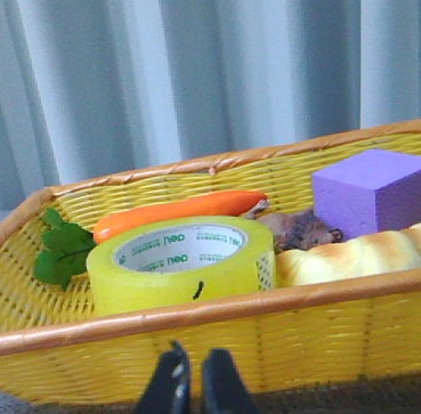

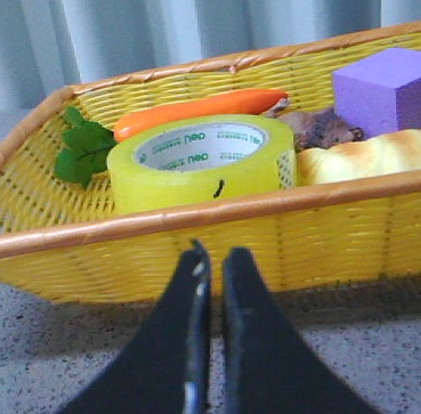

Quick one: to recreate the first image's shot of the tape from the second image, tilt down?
No

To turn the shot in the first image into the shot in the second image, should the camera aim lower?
Yes

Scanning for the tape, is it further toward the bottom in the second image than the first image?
No

